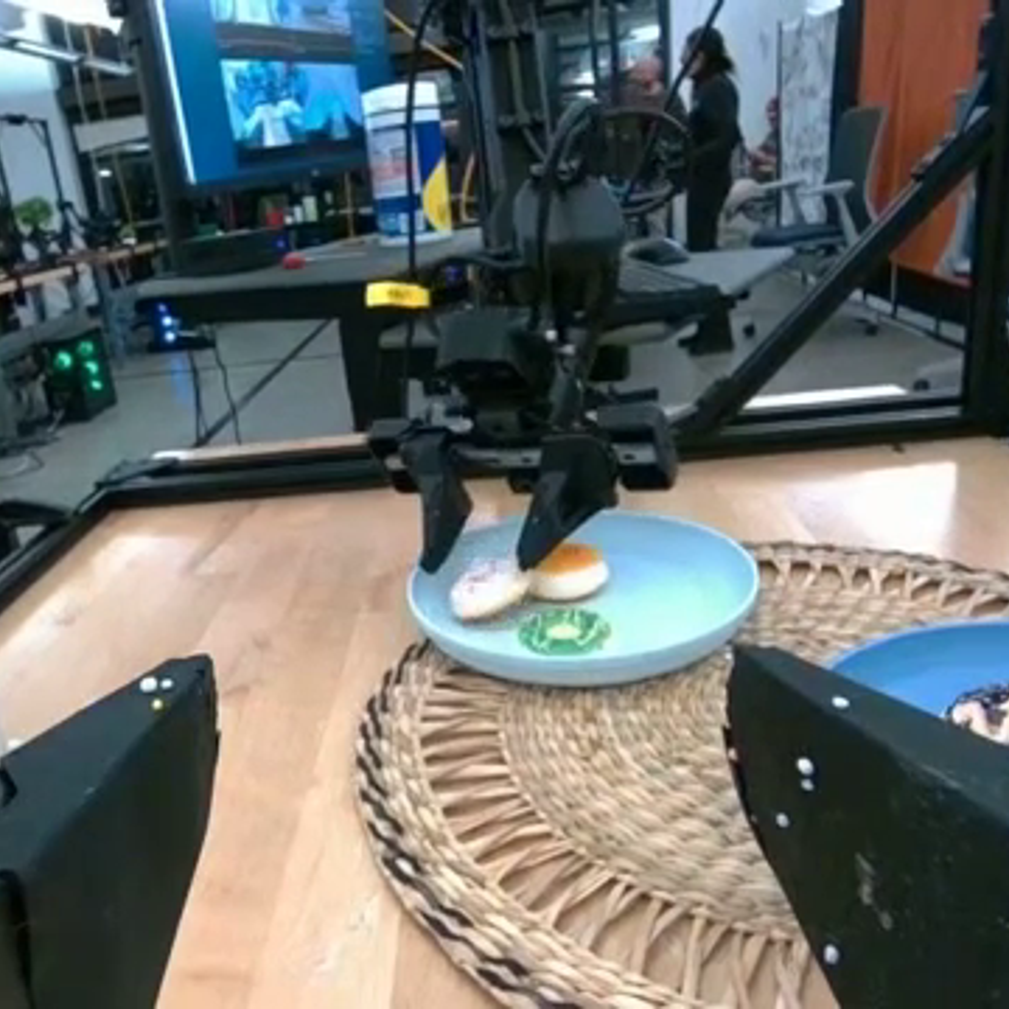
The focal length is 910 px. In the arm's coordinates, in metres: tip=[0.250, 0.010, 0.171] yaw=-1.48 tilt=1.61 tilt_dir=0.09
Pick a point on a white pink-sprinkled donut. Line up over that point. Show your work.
White pink-sprinkled donut: pixel (489, 592)
Going straight down, the gripper lands: below the image
Offset right in the image ≈ 0.030 m
Offset up in the image ≈ 0.354 m
Image right, in the arm's axes = (cos(yaw), sin(yaw)) = (cos(-1.48), sin(-1.48)) = (0.091, -0.996)
Image up, in the arm's axes = (-sin(yaw), cos(yaw)) = (0.996, 0.091)
Move = offset right * image right + offset up * image up = 0.030 * (0.091, -0.996) + 0.354 * (0.996, 0.091) = (0.355, 0.002) m
Target = tip + move = (0.250, 0.010) + (0.355, 0.002) = (0.605, 0.012) m
Distance to move = sqrt(0.355^2 + 0.002^2) = 0.355 m
Lined up to begin with (within 0.02 m)? 0.355 >= 0.02, so no
